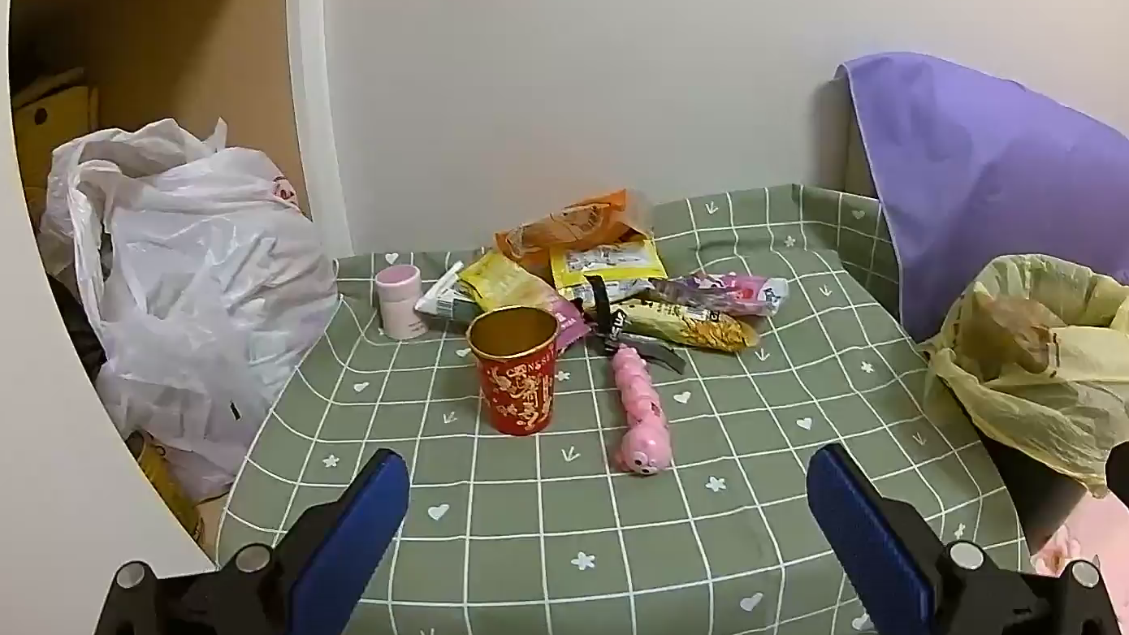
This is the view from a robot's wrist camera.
**Which direction, right or left in the image, do you nudge the yellow packet seen at column 689, row 326 to move it farther from the pink jar?**
right

**To move the pink jar onto the spot of the yellow packet seen at column 689, row 326 by the shortest path, which way does it go in the image, right or left?**
right

